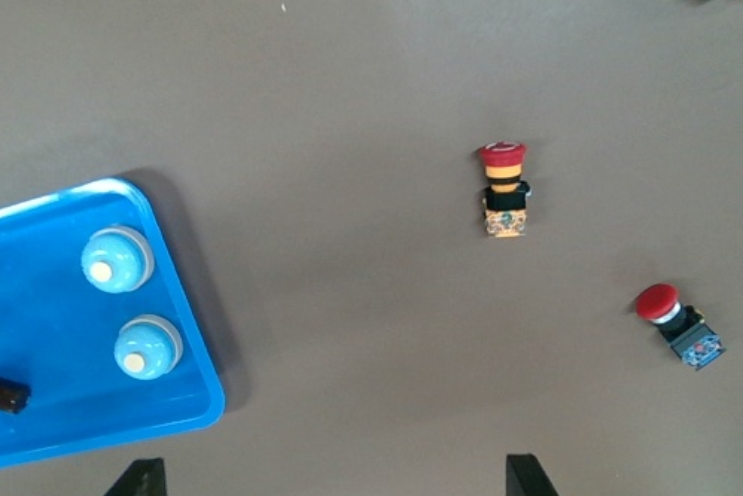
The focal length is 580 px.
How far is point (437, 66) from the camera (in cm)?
48.3
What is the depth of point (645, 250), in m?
0.512
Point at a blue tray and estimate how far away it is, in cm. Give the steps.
Location: (2, 268)
Edge pixels: (13, 206), (86, 449)
Apparent size = √((86 − 13)² + (449 − 206)²) = 254 px
Physical size ≈ 26.3 cm
Distance from the camera = focal length × physical size / apparent size = 580 × 26.3 / 254 = 60.1 cm
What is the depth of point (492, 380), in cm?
56.6
